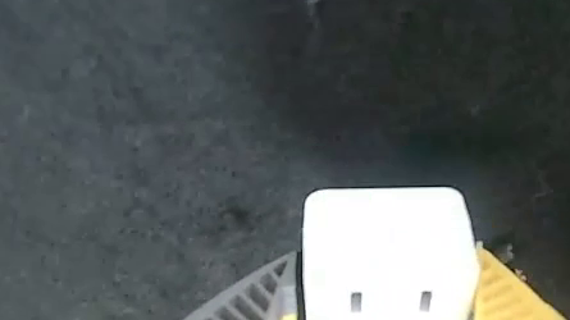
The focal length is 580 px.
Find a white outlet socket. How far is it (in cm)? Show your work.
Position in the image: (386, 307)
Edge pixels: (304, 294), (473, 294)
Apparent size = 473 - 304 = 169 px
Actual size ≈ 3.1 cm
Distance from the camera = focal length × actual size / apparent size = 580 × 3.1 / 169 = 10.6 cm
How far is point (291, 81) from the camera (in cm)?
12.7
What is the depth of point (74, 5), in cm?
11.9
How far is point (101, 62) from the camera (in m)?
0.125
